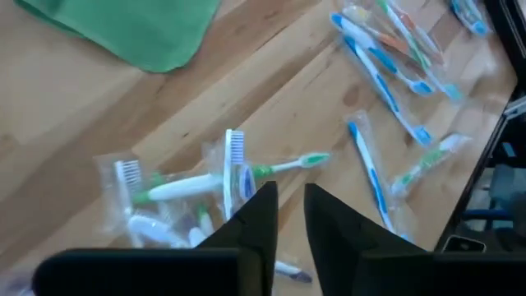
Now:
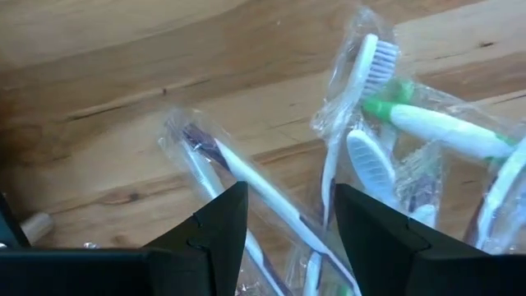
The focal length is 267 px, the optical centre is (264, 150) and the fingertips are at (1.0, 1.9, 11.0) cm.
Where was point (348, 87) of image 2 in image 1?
[120, 196]
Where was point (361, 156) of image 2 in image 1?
[143, 226]
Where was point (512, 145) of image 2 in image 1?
[221, 177]
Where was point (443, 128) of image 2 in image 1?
[182, 187]
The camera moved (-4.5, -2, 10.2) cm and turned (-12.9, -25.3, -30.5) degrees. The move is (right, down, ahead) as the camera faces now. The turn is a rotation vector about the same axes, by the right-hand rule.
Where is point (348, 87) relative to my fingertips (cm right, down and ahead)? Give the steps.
In image 1: (120, 196)
Lens distortion: small
Corrected for the turn = (120, 196) rotated by (12.9, 25.3, 30.5) degrees = (257, 94)
Disparity in x = 257 - 348 = -91 px
Pixels from centre = 257 - 264 = -7 px
Depth = (focal length * move right - pixels from centre * move ahead) / disparity = (267 * (-4.5) - (-7) * 10.2) / (-91) = (-1201.5 - (-71.4)) / (-91) = -1130.1 / (-91) = 12.4 cm
Right of the camera = (x - centre x) * depth / focal length = (348 - 264) * 12.4 / 267 = 3.9 cm
Down from the camera = (y - centre y) * depth / focal length = (87 - 150) * 12.4 / 267 = -2.9 cm
From the fingertips = (right, down, depth) - fingertips = (3.9, -2.9, 12.4) - (1.0, 1.9, 11.0) = (2.9, -4.8, 1.4) cm
Would closing now pinch that exact spot? no
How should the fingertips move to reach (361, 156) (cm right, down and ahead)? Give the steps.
In image 1: (143, 226)
Lens distortion: small
Corrected for the turn = (143, 226) rotated by (12.9, 25.3, 30.5) degrees = (261, 127)
Disparity in x = 261 - 361 = -100 px
Pixels from centre = 261 - 264 = -3 px
Depth = (focal length * move right - pixels from centre * move ahead) / disparity = (267 * (-4.5) - (-3) * 10.2) / (-100) = (-1201.5 - (-30.6)) / (-100) = -1170.9 / (-100) = 11.7 cm
Right of the camera = (x - centre x) * depth / focal length = (361 - 264) * 11.7 / 267 = 4.3 cm
Down from the camera = (y - centre y) * depth / focal length = (156 - 150) * 11.7 / 267 = 0.3 cm
From the fingertips = (right, down, depth) - fingertips = (4.3, 0.3, 11.7) - (1.0, 1.9, 11.0) = (3.3, -1.6, 0.7) cm
Would closing now pinch that exact spot? maybe
